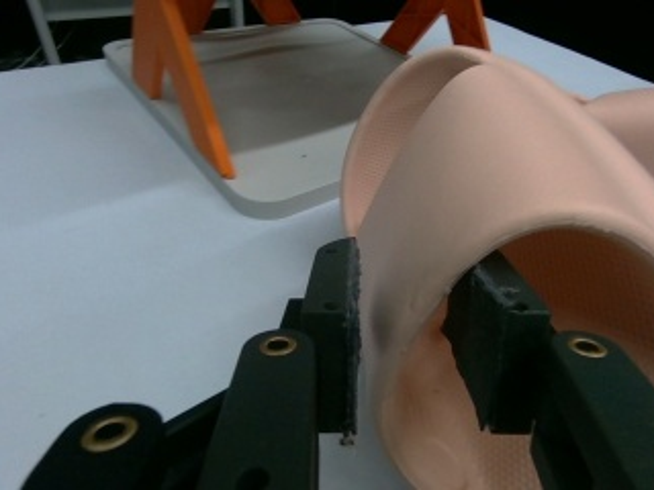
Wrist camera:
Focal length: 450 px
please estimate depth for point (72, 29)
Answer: Approximately 190.9 cm
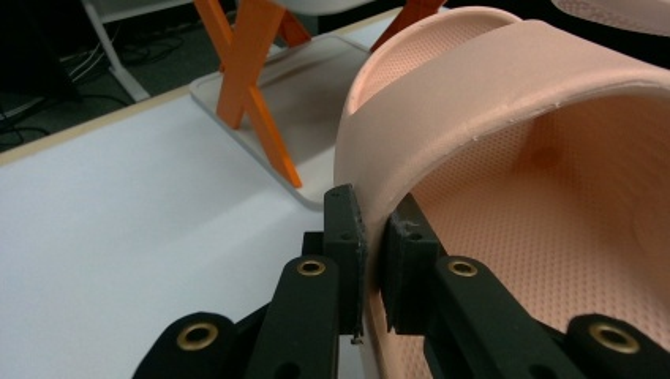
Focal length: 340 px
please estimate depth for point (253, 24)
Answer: Approximately 22.4 cm
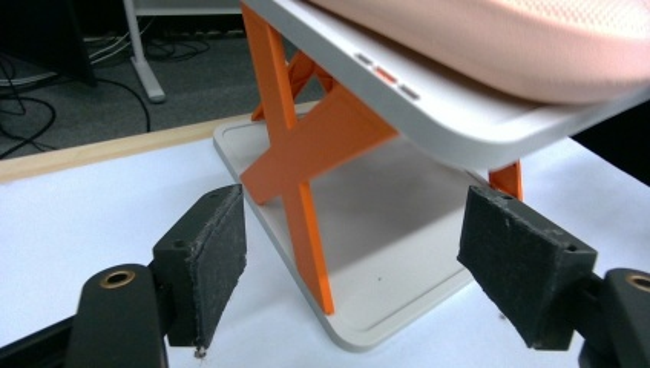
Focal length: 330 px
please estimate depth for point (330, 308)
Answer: Approximately 22.2 cm
